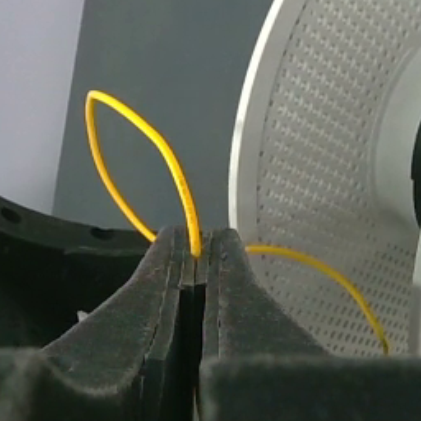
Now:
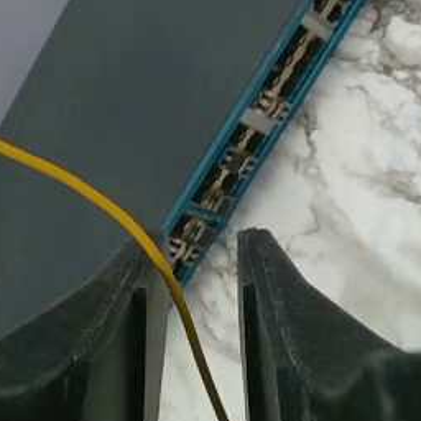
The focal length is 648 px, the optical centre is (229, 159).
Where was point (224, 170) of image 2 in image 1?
hidden
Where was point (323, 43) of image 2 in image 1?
out of view
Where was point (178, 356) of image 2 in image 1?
hidden
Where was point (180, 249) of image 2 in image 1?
hidden
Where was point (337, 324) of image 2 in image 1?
on the gripper
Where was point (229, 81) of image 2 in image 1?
hidden
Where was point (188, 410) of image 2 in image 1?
hidden
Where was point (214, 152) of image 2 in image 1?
hidden
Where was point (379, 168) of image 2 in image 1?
out of view
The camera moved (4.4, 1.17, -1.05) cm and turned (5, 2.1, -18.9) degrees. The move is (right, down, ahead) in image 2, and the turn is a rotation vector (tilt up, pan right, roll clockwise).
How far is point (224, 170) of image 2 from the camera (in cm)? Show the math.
In image 1: hidden, so can't triangulate
Depth by eye: about 40.2 cm
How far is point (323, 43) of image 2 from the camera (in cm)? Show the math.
In image 1: out of view, so can't triangulate
Depth by eye: about 39.7 cm
